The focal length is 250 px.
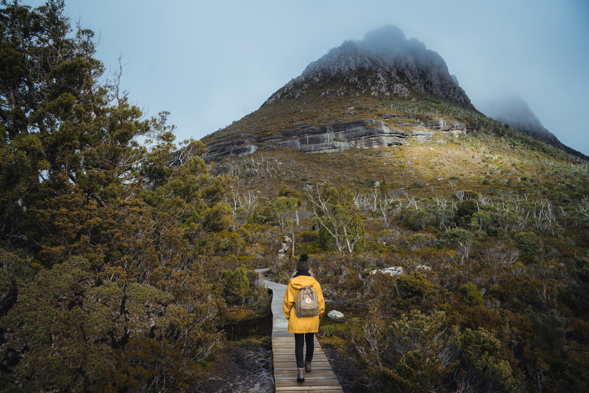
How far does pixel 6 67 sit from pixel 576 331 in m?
13.7

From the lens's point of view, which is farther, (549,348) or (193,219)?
(193,219)

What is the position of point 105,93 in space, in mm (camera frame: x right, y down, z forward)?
(-5557, -3043, 7348)

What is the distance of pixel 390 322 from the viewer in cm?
650

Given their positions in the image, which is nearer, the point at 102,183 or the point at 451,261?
the point at 102,183

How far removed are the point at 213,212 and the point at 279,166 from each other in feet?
171

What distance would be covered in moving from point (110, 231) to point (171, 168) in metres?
3.66

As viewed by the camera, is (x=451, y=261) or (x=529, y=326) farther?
(x=451, y=261)

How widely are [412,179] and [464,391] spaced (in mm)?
50220

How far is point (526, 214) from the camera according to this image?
24812 mm

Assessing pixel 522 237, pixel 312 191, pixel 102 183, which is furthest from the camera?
pixel 312 191

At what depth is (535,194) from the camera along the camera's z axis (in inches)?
1315

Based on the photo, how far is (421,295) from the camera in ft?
28.2

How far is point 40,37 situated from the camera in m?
6.58

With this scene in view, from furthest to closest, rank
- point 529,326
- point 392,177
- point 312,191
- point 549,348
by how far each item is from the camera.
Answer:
1. point 392,177
2. point 312,191
3. point 529,326
4. point 549,348

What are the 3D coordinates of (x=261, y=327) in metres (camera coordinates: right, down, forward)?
(-1.01, 4.06, 7.73)

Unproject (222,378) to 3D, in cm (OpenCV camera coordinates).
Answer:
(-138, 346, 475)

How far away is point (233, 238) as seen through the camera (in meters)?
10.1

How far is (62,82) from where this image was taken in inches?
245

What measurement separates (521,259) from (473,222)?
276 inches

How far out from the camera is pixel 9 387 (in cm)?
237

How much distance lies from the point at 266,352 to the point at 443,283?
7347 mm

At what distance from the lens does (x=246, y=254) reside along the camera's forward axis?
15930 mm
